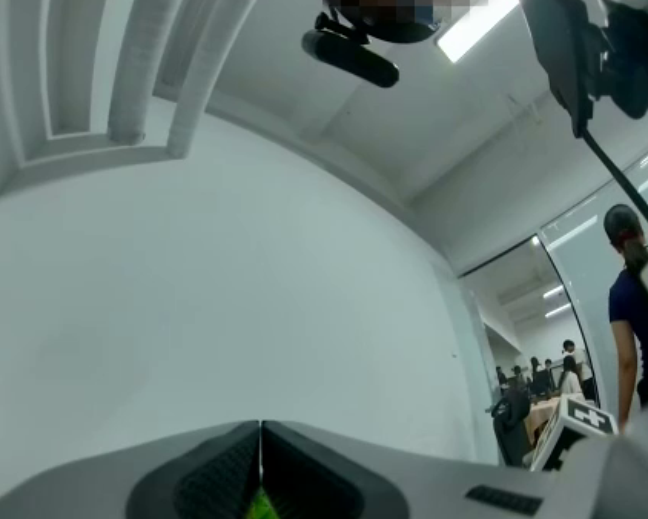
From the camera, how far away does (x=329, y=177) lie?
1529mm

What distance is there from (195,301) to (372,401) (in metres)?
0.700

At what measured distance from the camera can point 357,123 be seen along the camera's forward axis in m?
2.342

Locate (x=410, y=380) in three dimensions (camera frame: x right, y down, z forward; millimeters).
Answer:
(431, 535, 1001)

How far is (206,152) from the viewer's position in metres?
0.866

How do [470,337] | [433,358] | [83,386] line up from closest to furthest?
[83,386] → [433,358] → [470,337]

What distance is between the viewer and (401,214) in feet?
9.077

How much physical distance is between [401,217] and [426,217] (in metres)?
0.671

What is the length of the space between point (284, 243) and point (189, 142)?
51.9cm

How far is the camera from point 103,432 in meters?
0.221

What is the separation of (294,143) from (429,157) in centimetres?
174.2

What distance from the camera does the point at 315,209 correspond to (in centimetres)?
116.2

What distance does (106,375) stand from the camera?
282 mm

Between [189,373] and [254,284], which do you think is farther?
[254,284]

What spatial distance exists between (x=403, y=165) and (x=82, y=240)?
3081 millimetres

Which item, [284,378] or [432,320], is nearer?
[284,378]

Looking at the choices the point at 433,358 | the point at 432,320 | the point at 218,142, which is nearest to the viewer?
the point at 218,142

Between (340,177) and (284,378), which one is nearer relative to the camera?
(284,378)

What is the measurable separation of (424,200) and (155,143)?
124.53 inches

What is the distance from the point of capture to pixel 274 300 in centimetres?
68.6

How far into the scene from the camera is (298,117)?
201.4cm

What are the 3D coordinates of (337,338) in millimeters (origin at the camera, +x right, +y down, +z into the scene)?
(53, 272, 791)

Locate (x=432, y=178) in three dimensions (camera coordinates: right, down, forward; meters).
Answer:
(1.362, -1.021, 2.951)
